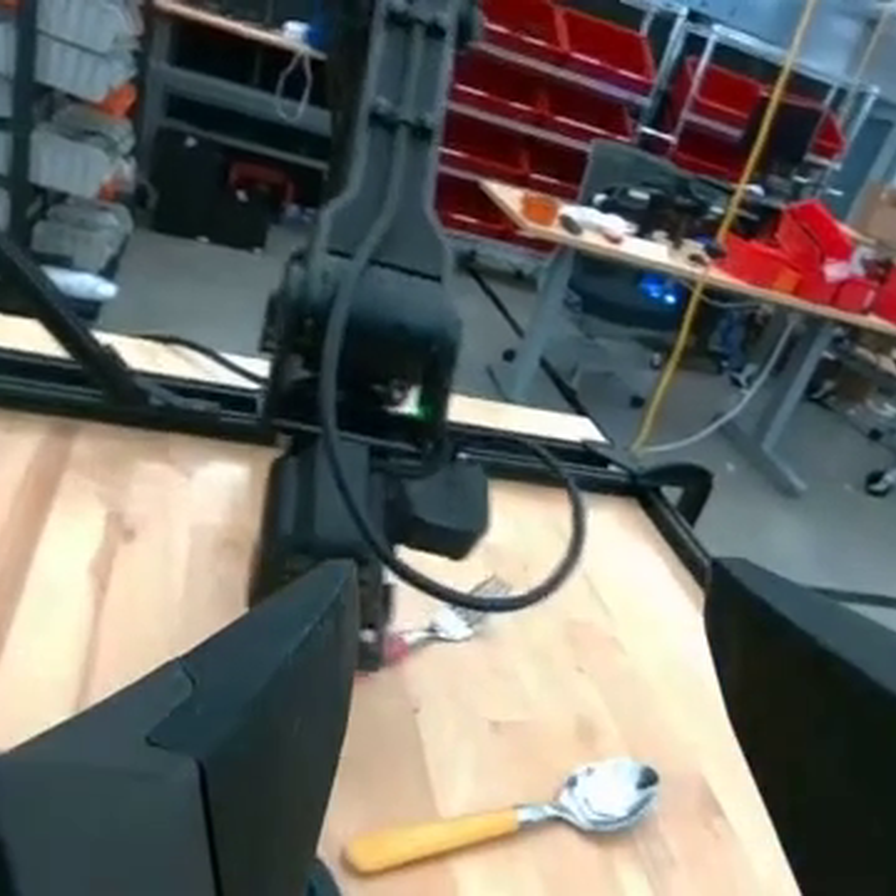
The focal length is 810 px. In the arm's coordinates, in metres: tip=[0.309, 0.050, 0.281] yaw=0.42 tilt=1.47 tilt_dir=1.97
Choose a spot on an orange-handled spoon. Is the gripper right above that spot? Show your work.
Orange-handled spoon: pixel (508, 817)
Where the gripper would land: below the image
Error right in the image ≈ 0.091 m
Error up in the image ≈ 0.208 m
Image right, in the arm's axes = (cos(yaw), sin(yaw)) = (cos(0.42), sin(0.42)) = (0.913, 0.408)
Image up, in the arm's axes = (-sin(yaw), cos(yaw)) = (-0.408, 0.913)
Move = error right × image right + error up × image up = 0.091 × (0.913, 0.408) + 0.208 × (-0.408, 0.913) = (-0.002, 0.227) m
New position = tip + move = (0.309, 0.050) + (-0.002, 0.227) = (0.307, 0.277) m
Distance to move = √((-0.002)² + 0.227²) = 0.227 m
Lined up (within 0.02 m)? 0.227 ≥ 0.02, so no
